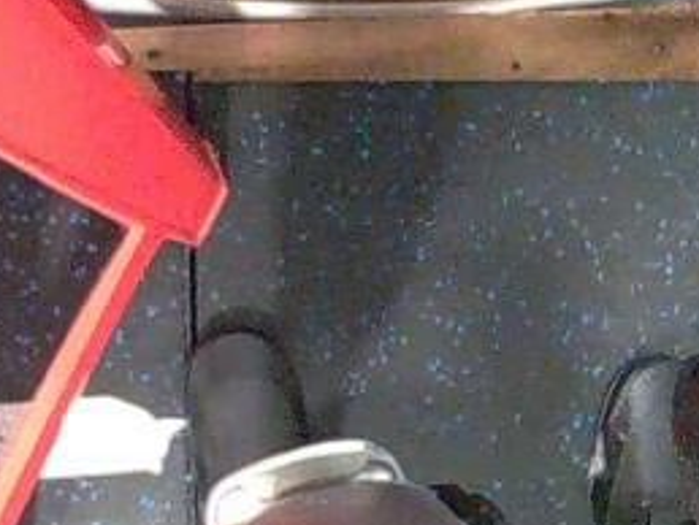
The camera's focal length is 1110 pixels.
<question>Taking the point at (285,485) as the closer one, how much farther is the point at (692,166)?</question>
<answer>about 357 mm</answer>
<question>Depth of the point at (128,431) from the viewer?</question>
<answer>about 646 mm</answer>
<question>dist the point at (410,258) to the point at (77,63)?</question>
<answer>about 342 mm</answer>
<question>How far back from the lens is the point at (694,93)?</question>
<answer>about 698 mm</answer>
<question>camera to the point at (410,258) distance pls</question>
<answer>about 669 mm</answer>
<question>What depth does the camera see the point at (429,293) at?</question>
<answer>about 671 mm</answer>
